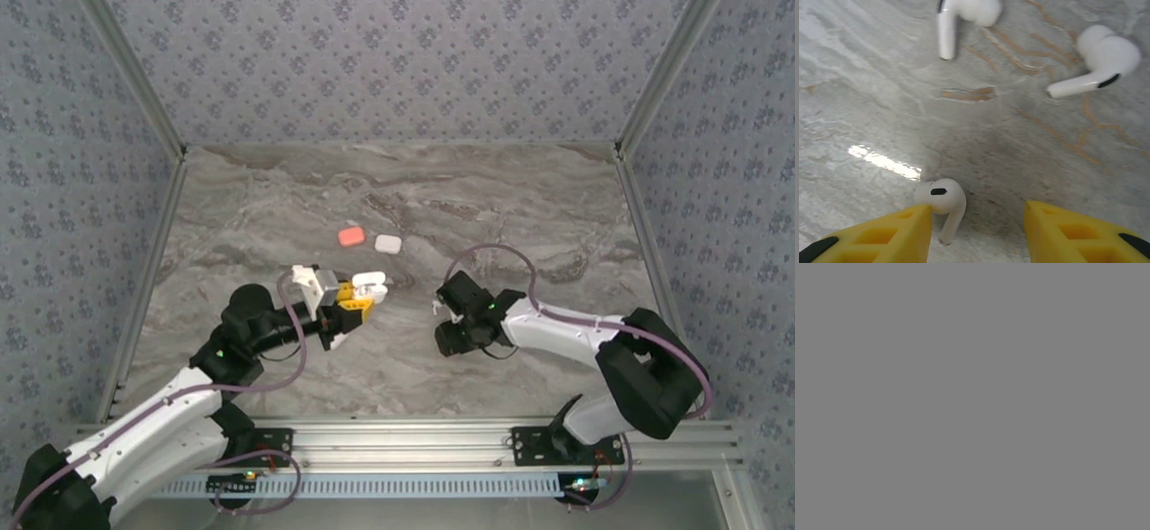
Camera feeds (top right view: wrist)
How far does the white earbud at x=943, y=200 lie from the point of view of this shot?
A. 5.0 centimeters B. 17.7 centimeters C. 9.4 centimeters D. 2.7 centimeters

C

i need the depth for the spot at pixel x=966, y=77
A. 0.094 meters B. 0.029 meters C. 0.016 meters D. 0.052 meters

A

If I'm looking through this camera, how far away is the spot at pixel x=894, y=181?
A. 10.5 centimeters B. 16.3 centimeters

A

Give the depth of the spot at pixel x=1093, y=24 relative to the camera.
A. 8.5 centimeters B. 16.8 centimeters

A

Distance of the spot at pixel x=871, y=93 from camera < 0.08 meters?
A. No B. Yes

A

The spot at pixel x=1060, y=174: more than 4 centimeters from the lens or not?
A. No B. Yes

B

